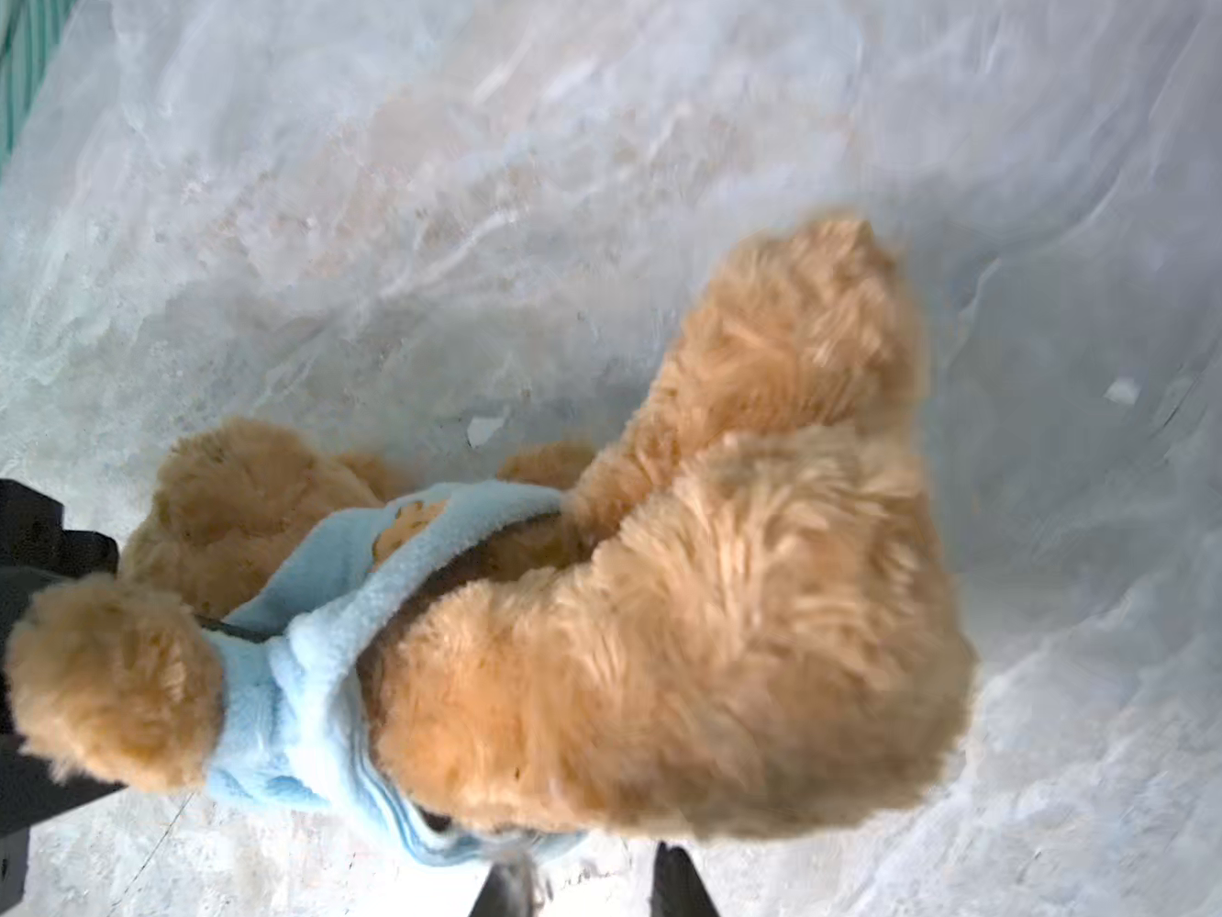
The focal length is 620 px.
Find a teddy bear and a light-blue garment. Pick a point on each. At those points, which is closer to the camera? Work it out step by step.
Teddy bear: at (649, 641), depth ~ 10.2 cm
Light-blue garment: at (295, 740), depth ~ 14.1 cm
Compare the depths: 10.2 < 14.1
Answer: teddy bear
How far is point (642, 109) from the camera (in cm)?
30.5
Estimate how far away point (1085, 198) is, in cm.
22.6
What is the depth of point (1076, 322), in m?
0.219
